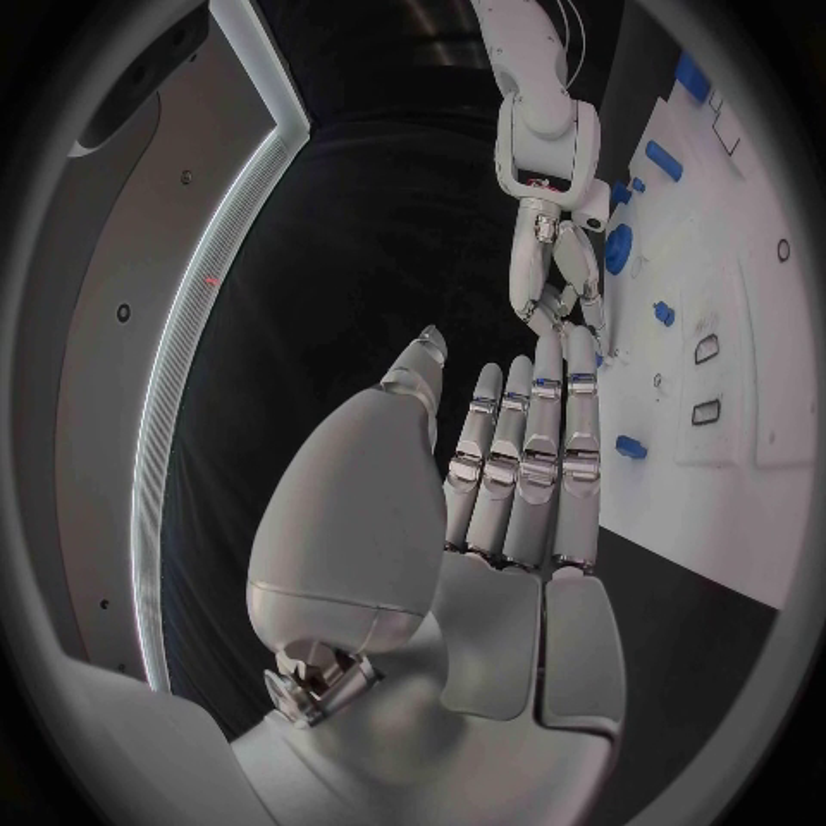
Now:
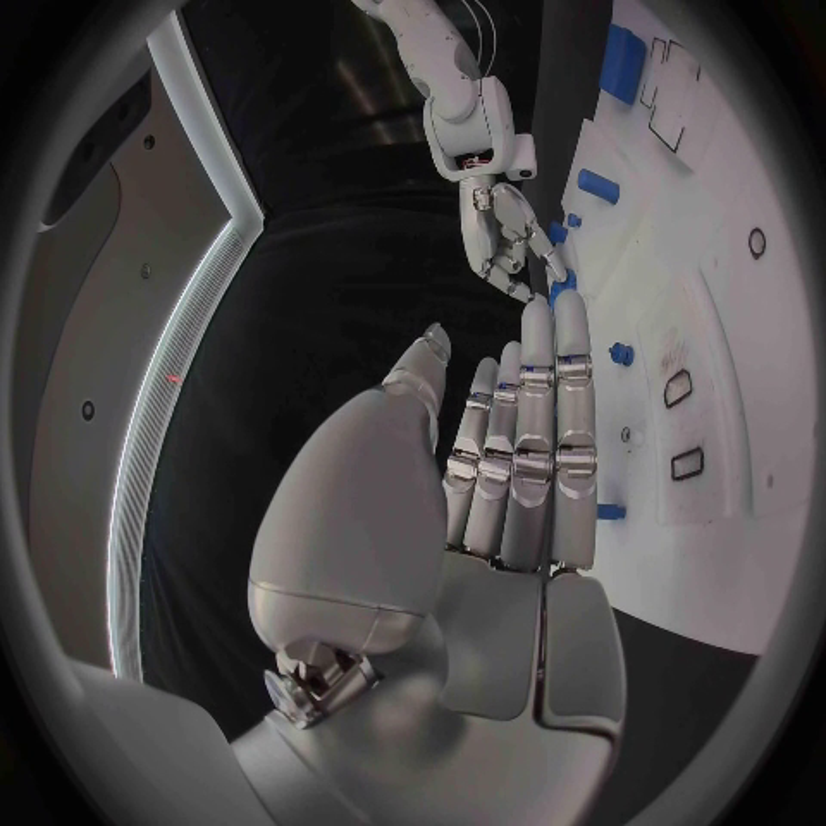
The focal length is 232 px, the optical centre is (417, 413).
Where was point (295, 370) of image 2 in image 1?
[338, 277]
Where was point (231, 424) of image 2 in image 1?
[269, 325]
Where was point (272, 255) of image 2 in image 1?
[318, 164]
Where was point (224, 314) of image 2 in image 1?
[265, 219]
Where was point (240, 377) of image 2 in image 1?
[280, 281]
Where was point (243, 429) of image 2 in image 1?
[281, 330]
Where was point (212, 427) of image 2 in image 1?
[249, 328]
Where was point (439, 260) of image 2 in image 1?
[494, 191]
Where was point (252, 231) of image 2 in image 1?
[297, 139]
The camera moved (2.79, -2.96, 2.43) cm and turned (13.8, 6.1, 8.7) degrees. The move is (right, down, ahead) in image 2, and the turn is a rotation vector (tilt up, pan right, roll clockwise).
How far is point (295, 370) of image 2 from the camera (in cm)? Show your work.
Match in image 1: (338, 277)
Lens distortion: too large to triangulate
Depth by eye ≈ 76.3 cm
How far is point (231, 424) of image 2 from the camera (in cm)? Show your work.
Match in image 1: (269, 325)
Lens distortion: too large to triangulate
Depth by eye ≈ 74.0 cm
